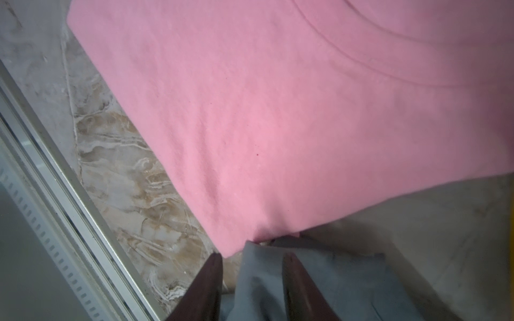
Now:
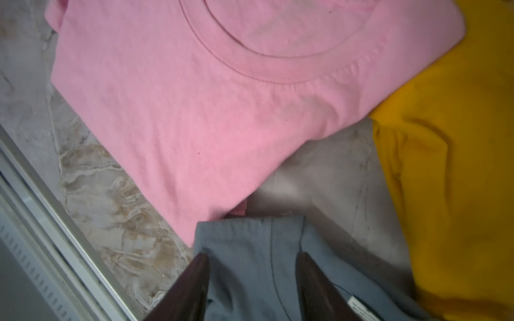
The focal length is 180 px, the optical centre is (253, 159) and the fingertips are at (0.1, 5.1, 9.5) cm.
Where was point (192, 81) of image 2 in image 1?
[266, 55]
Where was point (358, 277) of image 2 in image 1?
out of view
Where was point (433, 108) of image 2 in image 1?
out of view
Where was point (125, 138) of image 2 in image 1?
[161, 116]
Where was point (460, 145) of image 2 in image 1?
out of view
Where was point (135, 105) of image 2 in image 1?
[177, 75]
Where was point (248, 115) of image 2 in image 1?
[348, 121]
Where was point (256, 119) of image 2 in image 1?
[359, 129]
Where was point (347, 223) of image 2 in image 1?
[432, 273]
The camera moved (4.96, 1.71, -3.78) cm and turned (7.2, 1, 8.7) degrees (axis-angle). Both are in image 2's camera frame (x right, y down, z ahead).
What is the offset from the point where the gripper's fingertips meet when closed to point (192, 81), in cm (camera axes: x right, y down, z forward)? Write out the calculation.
Match in image 1: (266, 55)
Lens distortion: small
Corrected for the turn = (266, 55) rotated by (-7.2, -1, -8.7) degrees = (249, 83)
Parallax in x = 249 − 192 = 57 px
Pixels from centre = 249 − 253 = -4 px
Depth = (focal length × move right − pixels from centre × move ahead) ÷ parallax = (180 × 4.96 − (-4) × (-3.78)) ÷ 57 = (892.8 − 15.12) ÷ 57 = 877.68 ÷ 57 = 15.4 cm
Right of the camera ≈ -5.2 cm
Down from the camera ≈ -6.2 cm
Offset = (right, down, depth) − fingertips = (-5.2, -6.2, 15.4) − (0.1, 5.1, 9.5) = (-5.3, -11.3, 5.9) cm
Between the fingers? no
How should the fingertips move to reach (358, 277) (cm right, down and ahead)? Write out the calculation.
Match in image 1: out of view, so can't triangulate
Estimated depth ≈ 13.6 cm
Right of the camera ≈ 8.0 cm
Down from the camera ≈ 8.3 cm
Offset = (right, down, depth) − fingertips = (8.0, 8.3, 13.6) − (0.1, 5.1, 9.5) = (7.9, 3.2, 4.1) cm
Between the fingers? no
